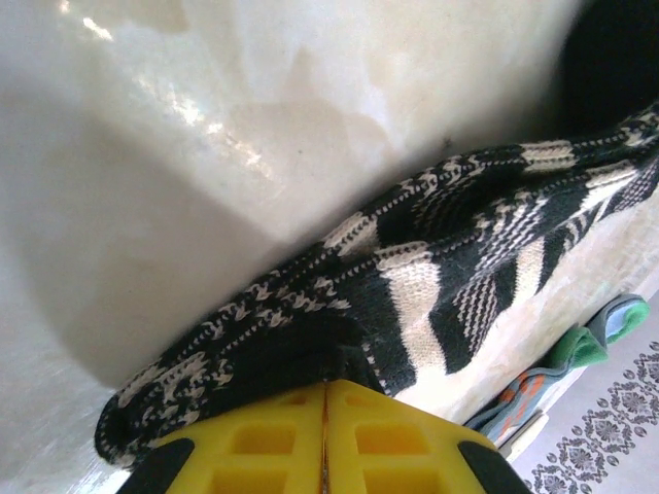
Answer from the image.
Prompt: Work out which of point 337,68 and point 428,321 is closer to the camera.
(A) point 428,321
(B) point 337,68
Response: (B) point 337,68

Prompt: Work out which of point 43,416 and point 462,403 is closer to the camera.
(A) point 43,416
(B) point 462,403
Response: (A) point 43,416

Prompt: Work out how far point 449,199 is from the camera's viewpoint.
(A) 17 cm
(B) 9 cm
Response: (B) 9 cm

